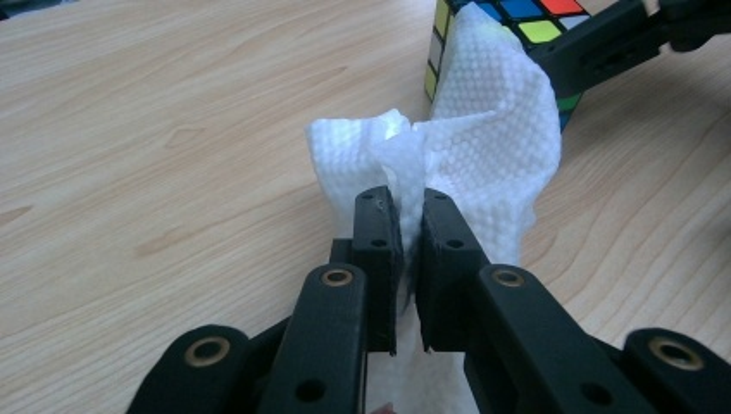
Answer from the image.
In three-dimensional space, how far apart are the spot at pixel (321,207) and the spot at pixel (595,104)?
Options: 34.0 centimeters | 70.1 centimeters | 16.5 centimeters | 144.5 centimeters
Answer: 16.5 centimeters
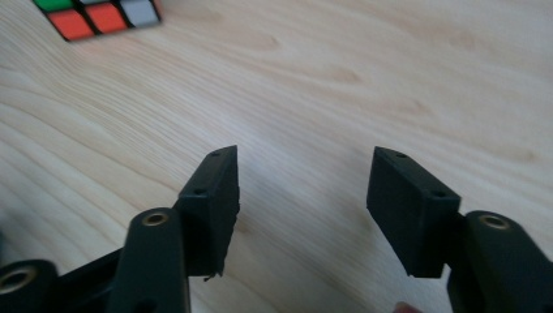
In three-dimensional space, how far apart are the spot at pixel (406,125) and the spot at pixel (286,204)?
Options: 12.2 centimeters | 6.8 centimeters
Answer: 6.8 centimeters
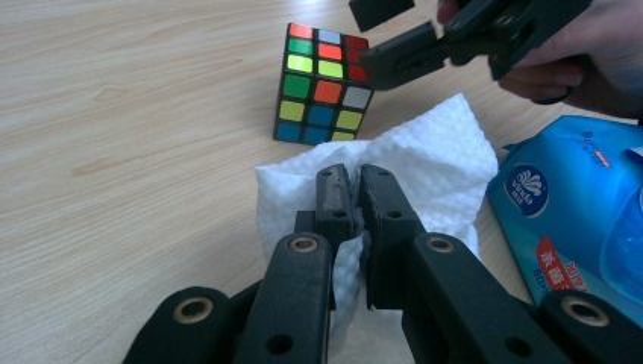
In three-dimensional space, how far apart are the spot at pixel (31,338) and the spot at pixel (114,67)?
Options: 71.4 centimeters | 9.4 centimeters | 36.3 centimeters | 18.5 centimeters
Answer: 18.5 centimeters
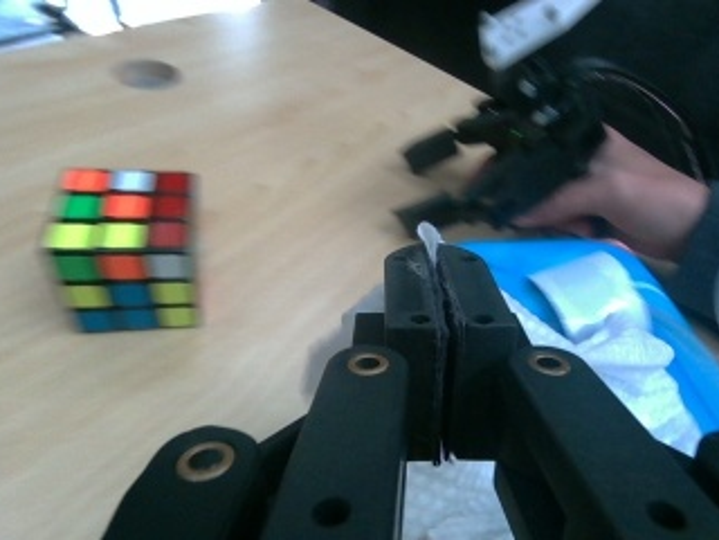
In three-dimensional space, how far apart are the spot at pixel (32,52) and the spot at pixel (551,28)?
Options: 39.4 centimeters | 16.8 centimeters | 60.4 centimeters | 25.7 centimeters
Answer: 39.4 centimeters
